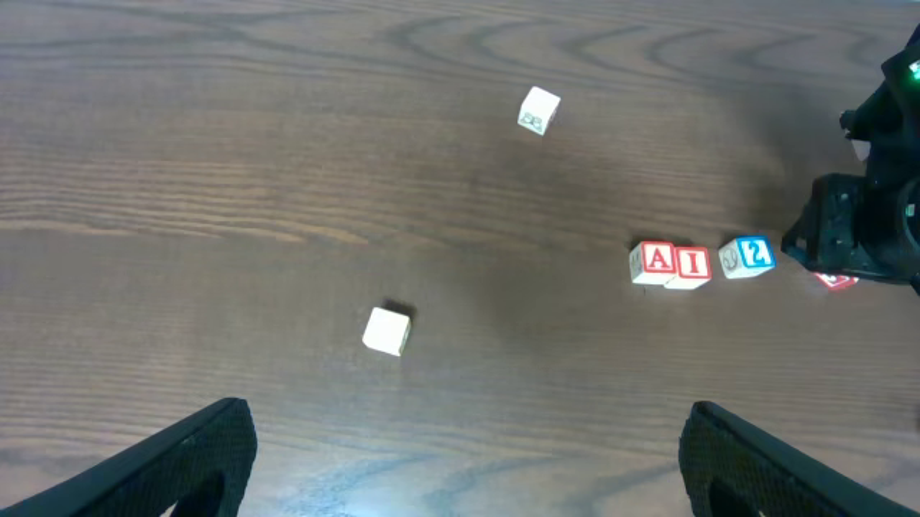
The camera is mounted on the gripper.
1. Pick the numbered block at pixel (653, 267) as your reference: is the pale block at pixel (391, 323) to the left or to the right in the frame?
Left
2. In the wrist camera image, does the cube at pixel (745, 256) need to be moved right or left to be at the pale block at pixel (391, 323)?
Left
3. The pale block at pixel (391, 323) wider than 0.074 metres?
No
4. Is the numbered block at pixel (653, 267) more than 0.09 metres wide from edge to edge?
No
